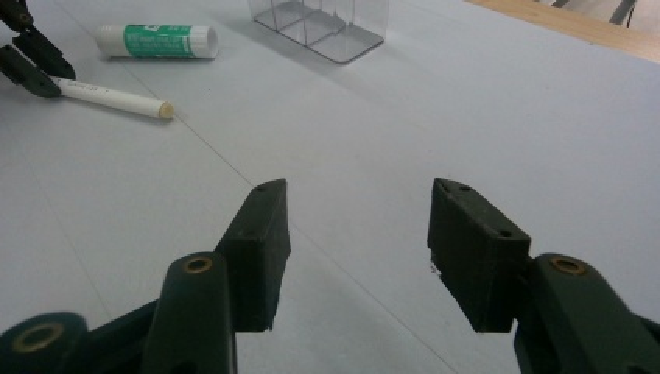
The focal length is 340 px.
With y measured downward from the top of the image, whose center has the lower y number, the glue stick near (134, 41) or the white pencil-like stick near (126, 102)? the glue stick
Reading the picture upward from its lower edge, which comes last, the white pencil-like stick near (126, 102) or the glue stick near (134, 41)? the glue stick
